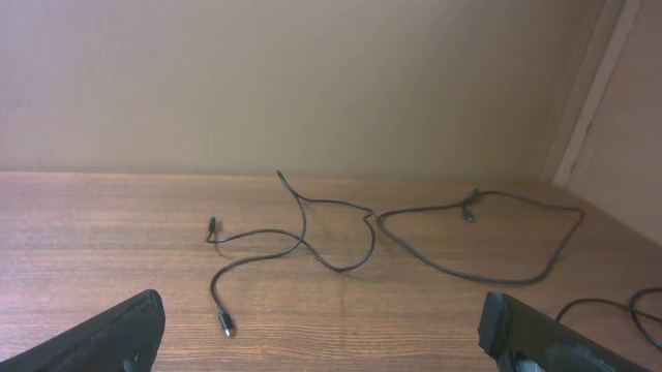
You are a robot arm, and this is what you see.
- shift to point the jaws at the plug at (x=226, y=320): 3.8 inches to the left, 7.0 inches down.
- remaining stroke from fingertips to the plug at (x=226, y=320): 6.4 inches.
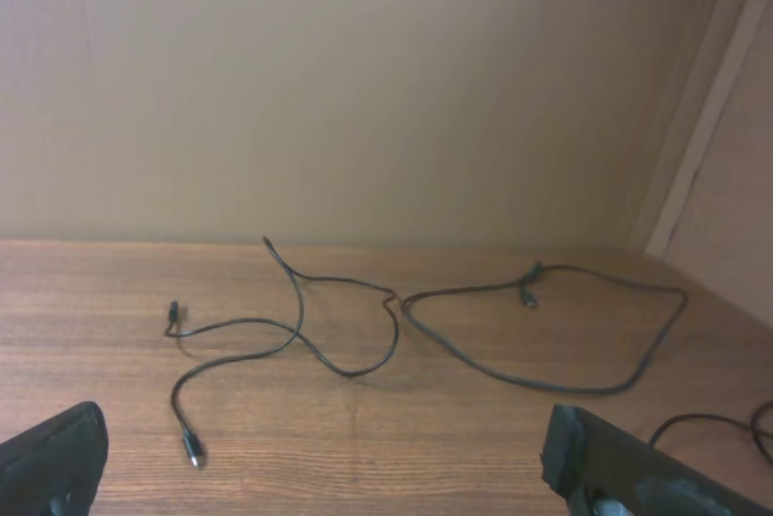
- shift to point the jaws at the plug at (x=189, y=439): 3.9 inches to the left, 6.9 inches down.
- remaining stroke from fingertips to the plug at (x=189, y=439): 6.5 inches.
